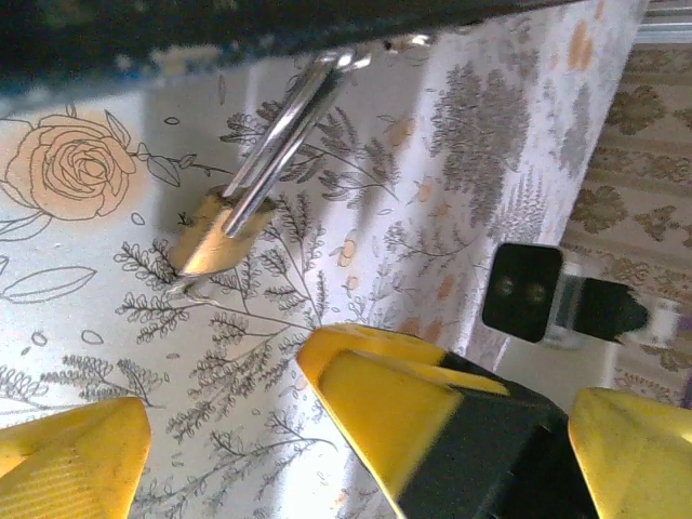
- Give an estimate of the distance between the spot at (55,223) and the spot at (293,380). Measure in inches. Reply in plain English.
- Going straight from the spot at (55,223) to the spot at (293,380) covers 5.0 inches.
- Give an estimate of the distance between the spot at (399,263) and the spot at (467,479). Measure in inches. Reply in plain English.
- Going straight from the spot at (399,263) to the spot at (467,479) covers 5.4 inches.
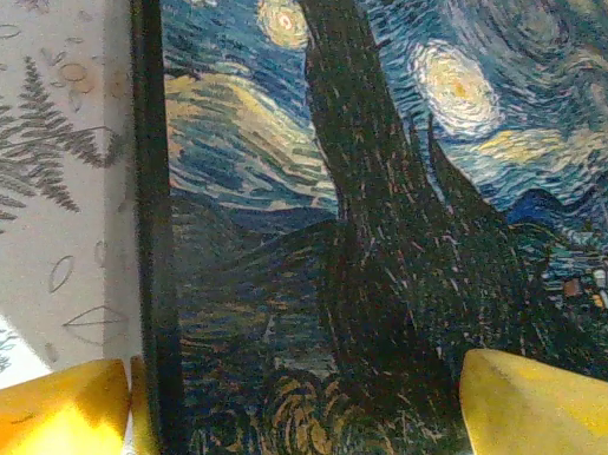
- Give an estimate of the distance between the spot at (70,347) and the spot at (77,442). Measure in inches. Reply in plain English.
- Going straight from the spot at (70,347) to the spot at (77,442) covers 2.9 inches.
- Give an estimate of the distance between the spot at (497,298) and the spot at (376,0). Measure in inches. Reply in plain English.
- Going straight from the spot at (497,298) to the spot at (376,0) covers 3.4 inches.
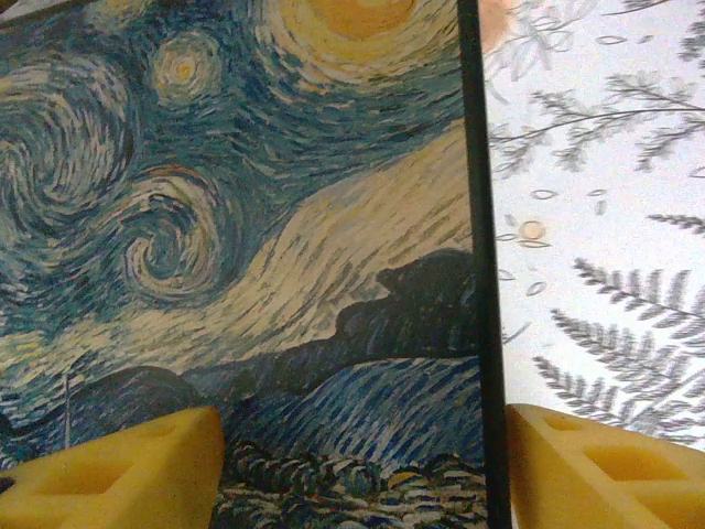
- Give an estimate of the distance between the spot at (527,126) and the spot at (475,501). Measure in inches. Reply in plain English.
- Going straight from the spot at (527,126) to the spot at (475,501) covers 5.4 inches.
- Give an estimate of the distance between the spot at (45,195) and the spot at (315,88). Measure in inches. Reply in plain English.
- Going straight from the spot at (45,195) to the spot at (315,88) covers 3.3 inches.
